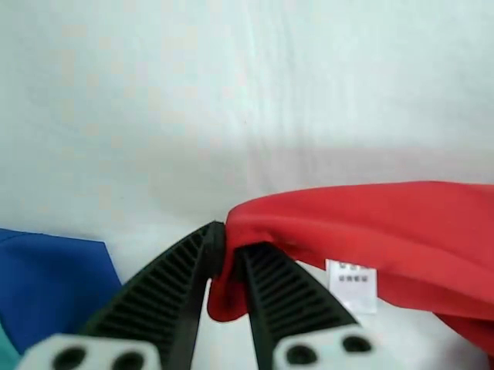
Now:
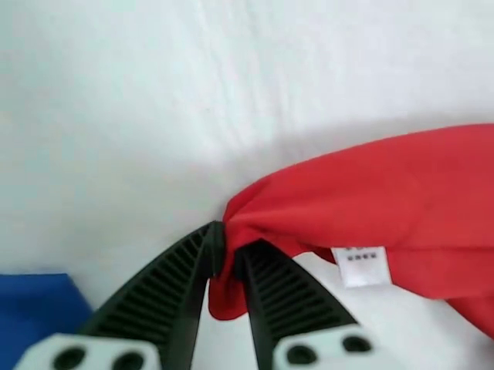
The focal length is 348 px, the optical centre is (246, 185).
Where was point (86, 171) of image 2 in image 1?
[136, 156]
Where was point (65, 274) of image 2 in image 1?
[103, 243]
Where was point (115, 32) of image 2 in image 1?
[179, 50]
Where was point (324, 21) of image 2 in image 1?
[342, 60]
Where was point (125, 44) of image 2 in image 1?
[186, 60]
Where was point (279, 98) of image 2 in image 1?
[300, 115]
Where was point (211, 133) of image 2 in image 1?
[242, 137]
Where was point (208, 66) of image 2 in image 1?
[248, 84]
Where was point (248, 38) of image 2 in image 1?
[282, 66]
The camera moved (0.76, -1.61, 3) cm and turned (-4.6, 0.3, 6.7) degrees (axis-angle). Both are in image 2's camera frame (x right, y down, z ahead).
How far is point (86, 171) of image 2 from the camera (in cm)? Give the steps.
In image 1: (136, 156)
Lens distortion: small
Without the rotation = (136, 156) rotated by (4.6, -0.3, -6.7) degrees = (129, 141)
Disparity in x = 129 - 86 = 43 px
Pixels from centre = 129 - 246 = -117 px
Depth = (focal length * move right - pixels from centre * move ahead) / disparity = (348 * 0.76 - (-117) * 3) / 43 = (264.48 - (-351)) / 43 = 615.48 / 43 = 14.3 cm
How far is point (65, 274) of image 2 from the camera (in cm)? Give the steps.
In image 1: (103, 243)
Lens distortion: small
Without the rotation = (103, 243) rotated by (4.6, -0.3, -6.7) degrees = (109, 231)
Disparity in x = 109 - 65 = 44 px
Pixels from centre = 109 - 246 = -137 px
Depth = (focal length * move right - pixels from centre * move ahead) / disparity = (348 * 0.76 - (-137) * 3) / 44 = (264.48 - (-411)) / 44 = 675.48 / 44 = 15.4 cm
